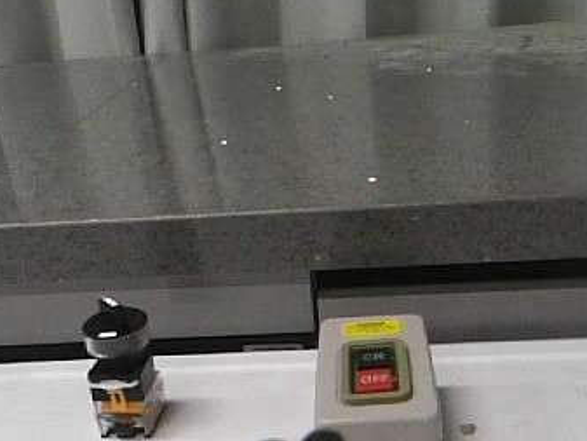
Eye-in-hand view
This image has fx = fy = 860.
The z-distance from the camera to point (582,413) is 0.449 meters.
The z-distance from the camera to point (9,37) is 1.119 meters.
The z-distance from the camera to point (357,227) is 0.501 meters.
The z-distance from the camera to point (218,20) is 1.087 meters.
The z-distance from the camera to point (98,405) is 0.454 meters.
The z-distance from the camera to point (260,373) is 0.517 meters.
